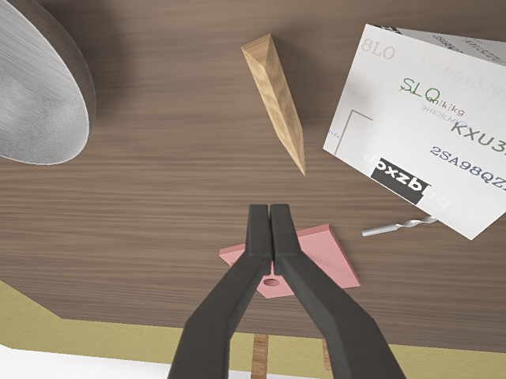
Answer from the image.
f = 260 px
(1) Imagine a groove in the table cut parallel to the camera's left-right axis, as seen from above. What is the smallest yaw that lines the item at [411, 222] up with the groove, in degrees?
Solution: 29
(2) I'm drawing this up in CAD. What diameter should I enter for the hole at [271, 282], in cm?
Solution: 2.6
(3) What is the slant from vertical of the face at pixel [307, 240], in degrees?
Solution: 89
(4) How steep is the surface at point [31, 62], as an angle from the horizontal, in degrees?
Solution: 0
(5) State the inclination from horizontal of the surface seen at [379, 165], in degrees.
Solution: 42
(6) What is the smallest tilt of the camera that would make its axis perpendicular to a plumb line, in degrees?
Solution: 45
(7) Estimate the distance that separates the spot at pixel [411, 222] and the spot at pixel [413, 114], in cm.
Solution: 16.0
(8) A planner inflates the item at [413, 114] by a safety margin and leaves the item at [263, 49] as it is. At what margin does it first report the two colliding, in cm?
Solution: 2.2
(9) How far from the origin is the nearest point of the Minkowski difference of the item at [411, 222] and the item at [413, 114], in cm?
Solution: 7.6
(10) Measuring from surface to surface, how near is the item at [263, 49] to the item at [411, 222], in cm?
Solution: 15.4
